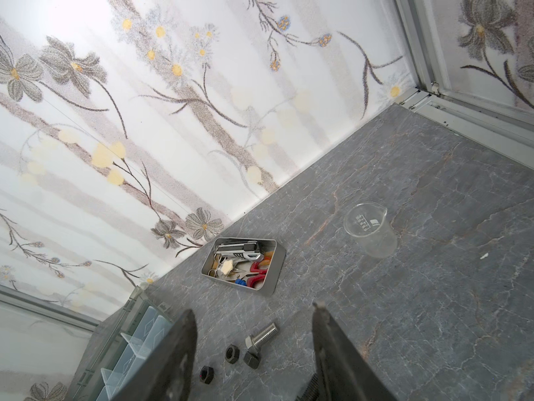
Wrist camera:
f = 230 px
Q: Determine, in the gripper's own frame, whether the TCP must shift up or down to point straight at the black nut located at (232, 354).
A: down
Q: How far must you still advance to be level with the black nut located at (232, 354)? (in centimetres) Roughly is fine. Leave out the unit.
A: 15
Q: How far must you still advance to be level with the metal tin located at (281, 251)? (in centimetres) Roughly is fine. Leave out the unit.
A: 25
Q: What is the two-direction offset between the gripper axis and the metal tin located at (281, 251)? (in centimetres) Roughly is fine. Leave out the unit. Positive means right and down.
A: [+5, +18]
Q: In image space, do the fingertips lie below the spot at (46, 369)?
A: no
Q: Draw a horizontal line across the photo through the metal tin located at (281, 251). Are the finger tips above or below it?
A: below
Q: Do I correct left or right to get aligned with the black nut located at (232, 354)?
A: left
